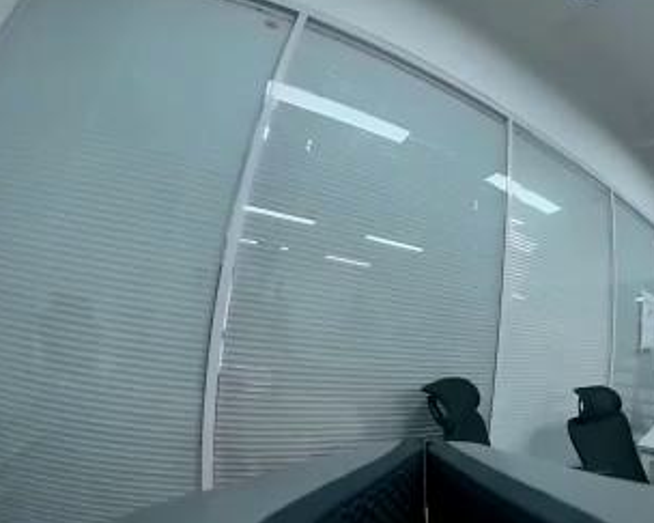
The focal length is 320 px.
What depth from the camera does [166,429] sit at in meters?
0.892

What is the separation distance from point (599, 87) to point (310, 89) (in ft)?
8.016

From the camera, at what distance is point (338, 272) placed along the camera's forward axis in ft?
3.584

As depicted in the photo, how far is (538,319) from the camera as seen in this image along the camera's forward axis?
132.2cm

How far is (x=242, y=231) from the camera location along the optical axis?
3.368 ft

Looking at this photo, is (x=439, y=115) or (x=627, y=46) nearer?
(x=439, y=115)

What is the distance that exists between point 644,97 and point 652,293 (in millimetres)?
1796

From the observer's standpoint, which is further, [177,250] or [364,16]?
[364,16]

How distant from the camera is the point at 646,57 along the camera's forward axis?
1511 millimetres

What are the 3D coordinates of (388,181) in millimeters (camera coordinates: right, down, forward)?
(219, -299, 1184)

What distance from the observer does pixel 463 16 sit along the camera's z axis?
146.0 centimetres

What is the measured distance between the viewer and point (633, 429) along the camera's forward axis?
1519 millimetres

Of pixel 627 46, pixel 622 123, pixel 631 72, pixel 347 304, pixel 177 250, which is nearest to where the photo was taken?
pixel 177 250

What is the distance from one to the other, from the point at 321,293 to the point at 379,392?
15.82 inches

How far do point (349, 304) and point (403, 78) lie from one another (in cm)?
96.6

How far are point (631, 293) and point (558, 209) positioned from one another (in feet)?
3.459

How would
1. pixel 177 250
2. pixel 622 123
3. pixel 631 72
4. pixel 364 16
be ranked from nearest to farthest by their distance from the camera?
pixel 177 250
pixel 364 16
pixel 631 72
pixel 622 123

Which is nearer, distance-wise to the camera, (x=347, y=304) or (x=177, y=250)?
(x=177, y=250)

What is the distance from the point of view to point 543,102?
1.569 metres

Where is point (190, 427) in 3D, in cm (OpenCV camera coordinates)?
(-42.4, 47.3, 91.1)

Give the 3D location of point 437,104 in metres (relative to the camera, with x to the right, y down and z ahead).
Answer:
(0.451, -0.703, 1.300)

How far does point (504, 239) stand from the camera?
1314 mm

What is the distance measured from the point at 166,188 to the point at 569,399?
204.4 cm
